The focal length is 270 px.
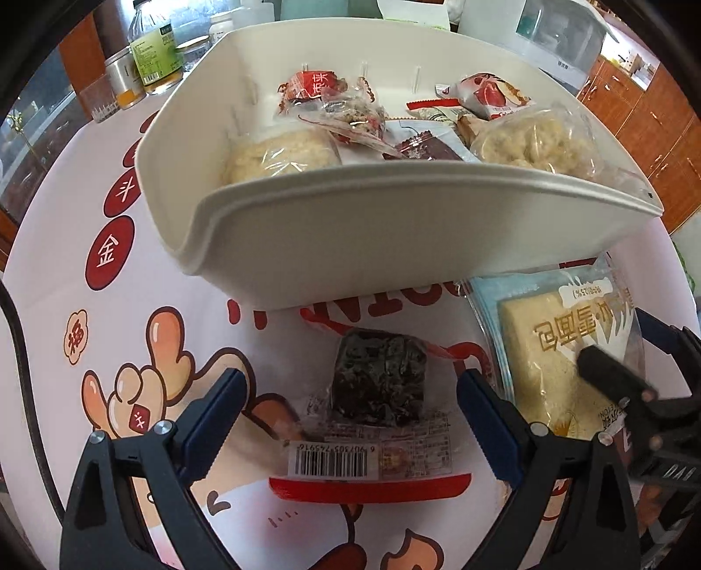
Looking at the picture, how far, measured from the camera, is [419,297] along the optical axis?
0.137 metres

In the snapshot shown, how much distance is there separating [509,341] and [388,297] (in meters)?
0.066

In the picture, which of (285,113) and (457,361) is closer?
(457,361)

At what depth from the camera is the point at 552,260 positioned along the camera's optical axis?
0.436ft

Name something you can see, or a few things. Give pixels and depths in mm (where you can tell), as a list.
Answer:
- dark clear-wrapped snack (379, 384)
- printed tablecloth (132, 307): 125 mm

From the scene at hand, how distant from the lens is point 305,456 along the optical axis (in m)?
0.103

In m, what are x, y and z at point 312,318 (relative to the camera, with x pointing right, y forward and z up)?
(-0.018, 0.130, -0.010)

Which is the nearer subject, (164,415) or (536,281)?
(164,415)

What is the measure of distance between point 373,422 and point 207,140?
0.154 metres

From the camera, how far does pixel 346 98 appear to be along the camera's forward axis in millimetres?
147

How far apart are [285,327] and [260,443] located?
0.057 m

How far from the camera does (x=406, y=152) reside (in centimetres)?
14.2

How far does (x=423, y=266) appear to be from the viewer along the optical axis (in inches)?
4.33

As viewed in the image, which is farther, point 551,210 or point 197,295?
point 197,295

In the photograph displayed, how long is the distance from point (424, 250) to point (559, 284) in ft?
0.310

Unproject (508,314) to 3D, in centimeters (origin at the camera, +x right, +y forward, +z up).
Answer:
(7.9, 11.7, -0.9)

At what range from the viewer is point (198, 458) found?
0.063 meters

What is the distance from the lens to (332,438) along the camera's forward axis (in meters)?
0.106
